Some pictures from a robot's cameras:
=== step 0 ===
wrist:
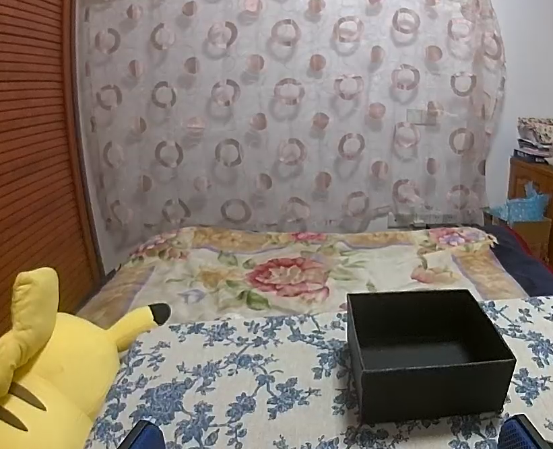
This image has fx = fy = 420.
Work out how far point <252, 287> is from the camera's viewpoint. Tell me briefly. Roughly 3.9 ft from the viewpoint.
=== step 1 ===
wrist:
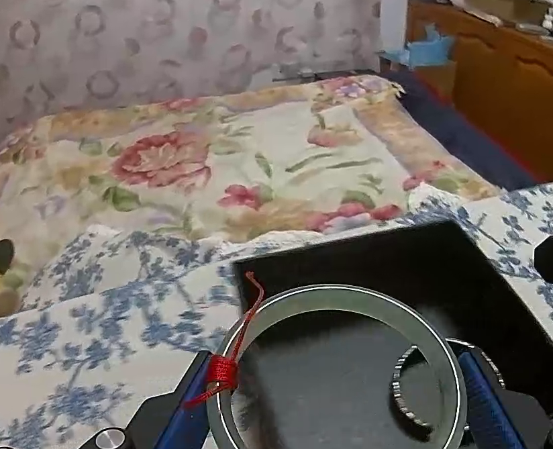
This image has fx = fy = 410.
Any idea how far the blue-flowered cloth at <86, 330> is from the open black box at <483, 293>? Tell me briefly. Roughly 0.8 ft.
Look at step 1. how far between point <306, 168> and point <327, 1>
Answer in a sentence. I get 4.4 ft.
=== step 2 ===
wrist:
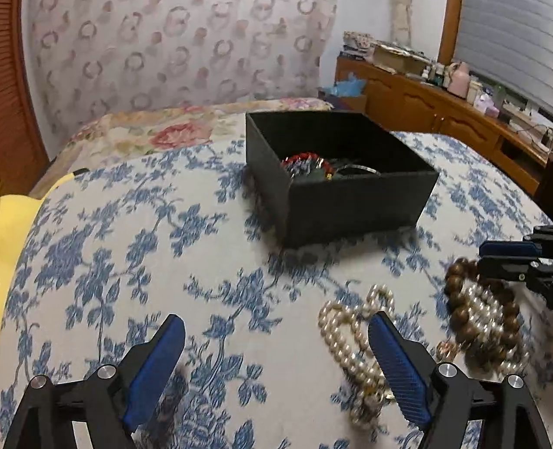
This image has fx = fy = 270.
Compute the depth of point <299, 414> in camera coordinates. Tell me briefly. 0.3 ft or so.
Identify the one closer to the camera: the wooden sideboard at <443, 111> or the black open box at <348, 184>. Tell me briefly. The black open box, by the look of it.
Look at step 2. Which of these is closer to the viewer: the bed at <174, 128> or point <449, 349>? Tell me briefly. Going with point <449, 349>.
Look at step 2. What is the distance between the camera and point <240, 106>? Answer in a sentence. I'd say 4.1 ft.
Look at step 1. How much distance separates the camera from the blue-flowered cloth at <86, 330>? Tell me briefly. 0.8 ft, roughly.
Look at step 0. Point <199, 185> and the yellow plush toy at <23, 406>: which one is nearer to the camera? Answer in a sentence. It's the yellow plush toy at <23, 406>.
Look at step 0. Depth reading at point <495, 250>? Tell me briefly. Looks like 4.4 ft.
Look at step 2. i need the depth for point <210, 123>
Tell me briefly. 3.6 ft from the camera.
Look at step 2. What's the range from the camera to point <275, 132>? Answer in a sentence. That's 0.8 ft.
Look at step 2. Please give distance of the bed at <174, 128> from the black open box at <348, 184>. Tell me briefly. Approximately 3.6 ft.
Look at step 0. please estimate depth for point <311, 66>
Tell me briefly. 6.8 ft or so.
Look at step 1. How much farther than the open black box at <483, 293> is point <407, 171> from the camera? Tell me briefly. 2.3 ft.
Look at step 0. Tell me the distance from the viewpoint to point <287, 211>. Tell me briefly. About 7.4 ft.
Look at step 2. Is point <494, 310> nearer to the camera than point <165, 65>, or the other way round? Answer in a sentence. It looks like point <494, 310> is nearer.
